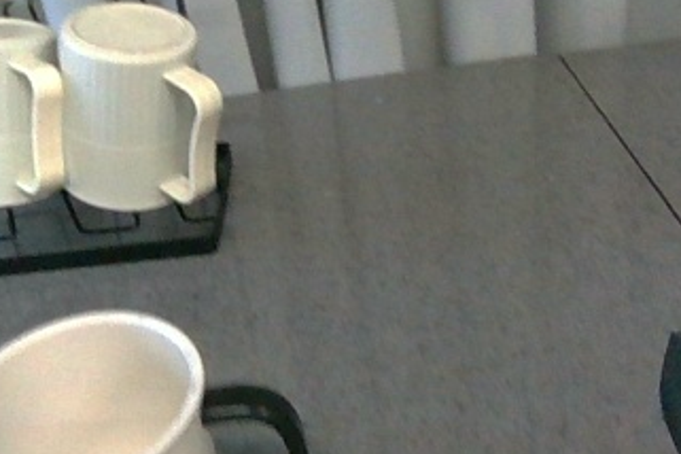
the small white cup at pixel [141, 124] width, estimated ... 87 millimeters
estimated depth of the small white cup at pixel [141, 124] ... 462 millimeters
